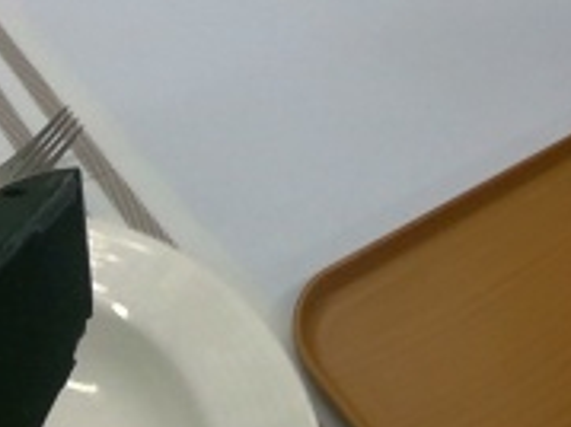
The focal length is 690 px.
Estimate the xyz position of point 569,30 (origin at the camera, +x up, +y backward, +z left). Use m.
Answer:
(0.124, -0.456, -0.192)

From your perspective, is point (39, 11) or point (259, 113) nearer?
point (259, 113)

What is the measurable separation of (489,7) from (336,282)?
281mm

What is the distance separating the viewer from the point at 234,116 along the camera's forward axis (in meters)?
0.365

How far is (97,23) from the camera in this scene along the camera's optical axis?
1.372 ft

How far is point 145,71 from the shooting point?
15.30 inches

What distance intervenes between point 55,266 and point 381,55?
14.43 inches

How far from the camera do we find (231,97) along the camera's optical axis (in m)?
0.377

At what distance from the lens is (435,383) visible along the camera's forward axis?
10.22 inches

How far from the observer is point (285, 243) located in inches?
12.08

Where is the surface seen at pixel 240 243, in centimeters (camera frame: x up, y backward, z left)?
(-1.3, -30.5, 1.9)

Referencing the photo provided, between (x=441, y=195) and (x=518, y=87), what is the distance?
0.114 metres

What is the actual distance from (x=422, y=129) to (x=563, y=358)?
145 millimetres

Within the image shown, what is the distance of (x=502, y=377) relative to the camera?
10.37 inches

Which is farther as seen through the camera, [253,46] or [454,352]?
[253,46]

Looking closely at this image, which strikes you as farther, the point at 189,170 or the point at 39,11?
the point at 39,11

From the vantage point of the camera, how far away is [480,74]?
0.410m

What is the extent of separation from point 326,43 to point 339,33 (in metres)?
0.015

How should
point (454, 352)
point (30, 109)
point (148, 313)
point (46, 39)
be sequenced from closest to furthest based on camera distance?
point (148, 313), point (454, 352), point (30, 109), point (46, 39)

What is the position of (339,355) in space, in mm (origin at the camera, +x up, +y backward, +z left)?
(-53, -266, -20)

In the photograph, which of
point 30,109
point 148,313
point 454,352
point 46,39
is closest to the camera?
point 148,313

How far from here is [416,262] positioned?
30.0cm

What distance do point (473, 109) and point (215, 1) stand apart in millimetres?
185
